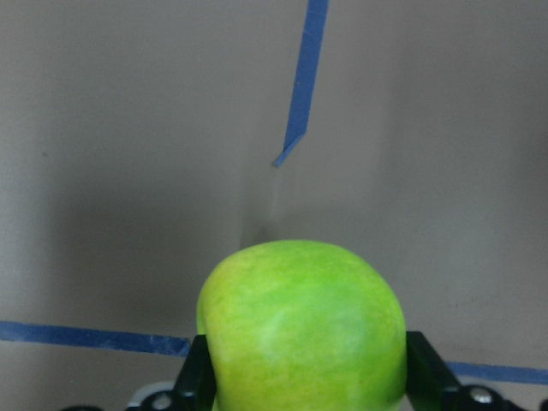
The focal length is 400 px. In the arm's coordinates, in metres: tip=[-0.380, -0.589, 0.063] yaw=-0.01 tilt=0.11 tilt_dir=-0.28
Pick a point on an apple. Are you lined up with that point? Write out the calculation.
Apple: at (301, 329)
Where the gripper would land: (306, 349)
Gap right in the picture ≈ -0.005 m
Gap up in the picture ≈ 0.017 m
Picture right, in the arm's axes = (cos(yaw), sin(yaw)) = (cos(-0.01), sin(-0.01)) = (1.000, -0.010)
Picture up, in the arm's axes = (-sin(yaw), cos(yaw)) = (0.010, 1.000)
Move = gap right · picture right + gap up · picture up = -0.005 · (1.000, -0.010) + 0.017 · (0.010, 1.000) = (-0.005, 0.017) m
New position = tip + move = (-0.380, -0.589) + (-0.005, 0.017) = (-0.385, -0.572) m
Length of the move = √((-0.005)² + 0.017²) = 0.018 m
Lined up (within 0.02 m)? 0.018 < 0.02, so yes
